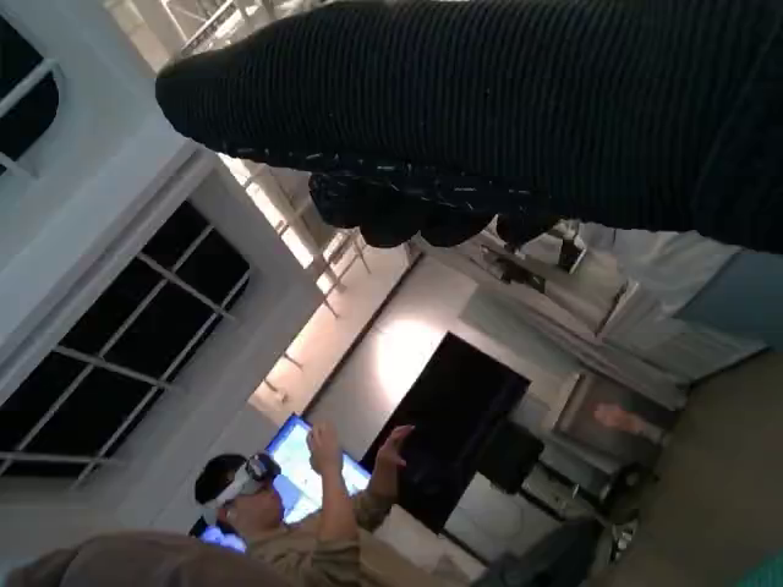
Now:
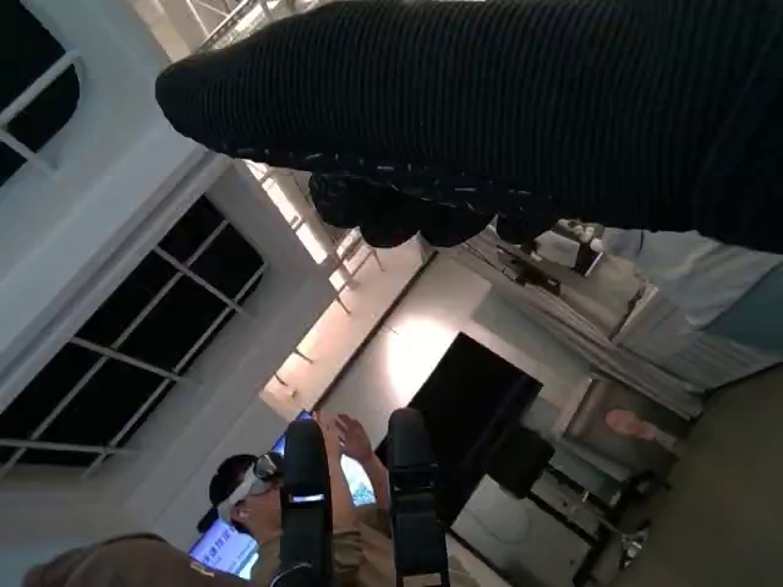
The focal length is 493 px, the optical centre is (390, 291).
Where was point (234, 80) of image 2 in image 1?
on the gripper
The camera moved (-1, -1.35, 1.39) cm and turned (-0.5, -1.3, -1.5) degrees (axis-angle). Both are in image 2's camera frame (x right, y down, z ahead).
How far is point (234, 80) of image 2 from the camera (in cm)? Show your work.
Same point in image 1: it moves with the camera, so can't triangulate
Depth ≈ 7.7 cm
